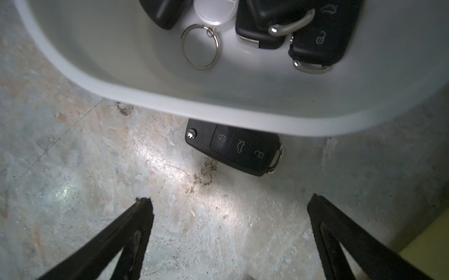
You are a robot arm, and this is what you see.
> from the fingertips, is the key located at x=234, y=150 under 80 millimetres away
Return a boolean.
true
